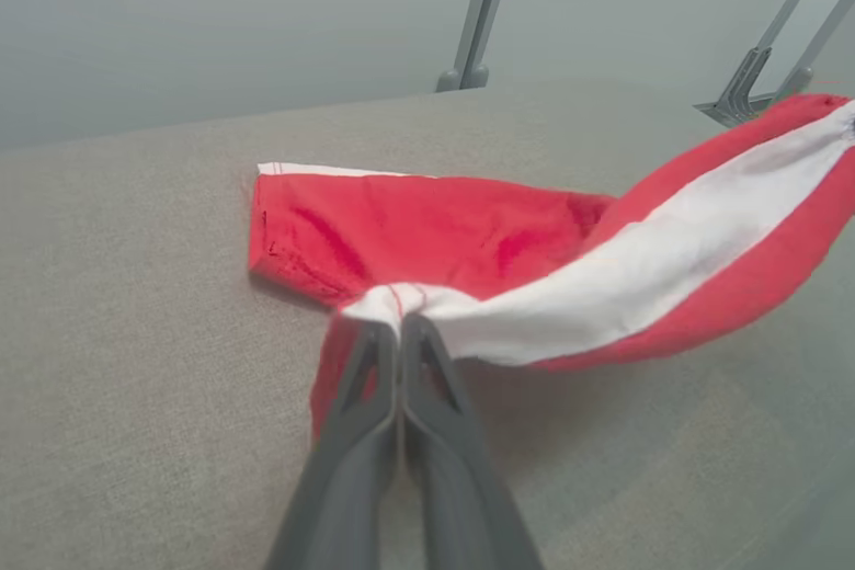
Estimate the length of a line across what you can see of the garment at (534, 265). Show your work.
True span ~ 27.5 cm
Endpoints: (306, 295), (841, 227)
Span in the image = sqrt((841 - 306)**2 + (295 - 227)**2) = 539 px
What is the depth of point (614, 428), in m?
0.332
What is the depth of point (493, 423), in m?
0.315
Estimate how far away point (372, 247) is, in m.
0.372
